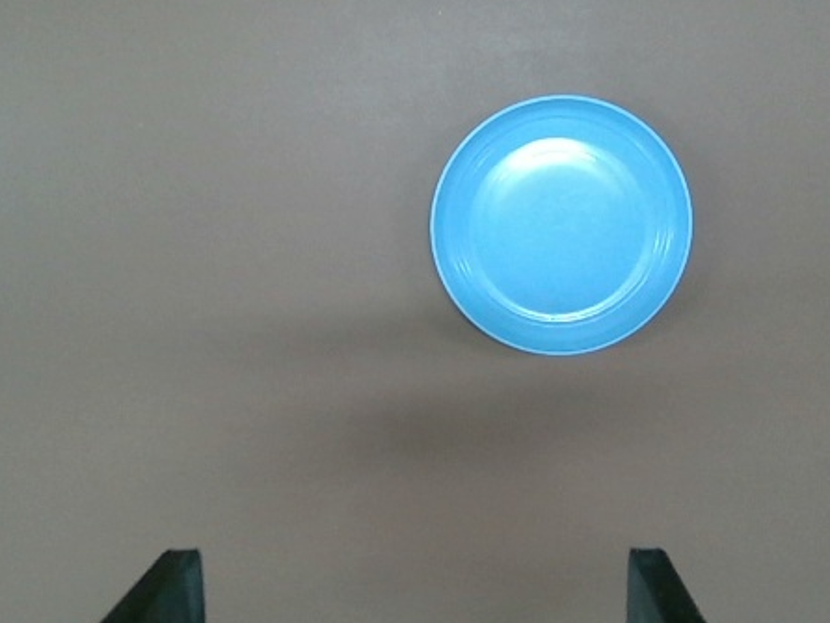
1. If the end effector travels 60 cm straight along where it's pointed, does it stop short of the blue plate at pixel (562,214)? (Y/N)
N
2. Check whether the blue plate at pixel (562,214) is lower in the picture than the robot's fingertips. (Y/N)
N
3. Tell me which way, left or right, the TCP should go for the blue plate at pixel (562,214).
right
